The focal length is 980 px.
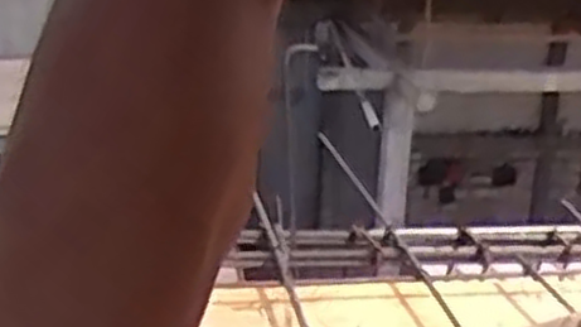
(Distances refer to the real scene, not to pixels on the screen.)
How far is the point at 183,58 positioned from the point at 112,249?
0.060 meters

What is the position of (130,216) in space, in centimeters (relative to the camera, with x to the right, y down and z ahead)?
(-4.5, 1.5, 27.2)

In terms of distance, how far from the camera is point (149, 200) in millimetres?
275

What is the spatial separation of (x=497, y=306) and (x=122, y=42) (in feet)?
2.786

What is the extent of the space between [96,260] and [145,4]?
0.078 metres

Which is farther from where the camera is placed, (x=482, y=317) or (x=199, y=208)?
(x=482, y=317)

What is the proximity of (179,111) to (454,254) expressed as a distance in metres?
0.884

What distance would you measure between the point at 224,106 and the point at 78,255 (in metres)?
0.062

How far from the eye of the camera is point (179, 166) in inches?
11.03

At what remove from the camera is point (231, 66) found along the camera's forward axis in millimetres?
294

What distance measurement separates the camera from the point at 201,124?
28.4 cm

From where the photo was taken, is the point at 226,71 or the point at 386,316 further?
the point at 386,316

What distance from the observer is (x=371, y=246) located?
1.086 meters

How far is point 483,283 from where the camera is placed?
1088mm

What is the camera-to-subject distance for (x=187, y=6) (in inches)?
11.44

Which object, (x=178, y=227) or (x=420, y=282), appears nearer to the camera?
(x=178, y=227)

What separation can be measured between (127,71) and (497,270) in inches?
34.25

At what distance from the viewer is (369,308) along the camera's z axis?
1.022 meters

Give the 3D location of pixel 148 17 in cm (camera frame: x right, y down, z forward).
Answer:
(-4.2, -4.3, 28.9)

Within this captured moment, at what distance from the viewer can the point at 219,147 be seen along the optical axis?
0.939 ft

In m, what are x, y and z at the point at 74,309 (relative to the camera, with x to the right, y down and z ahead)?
(-0.058, 0.039, 0.261)
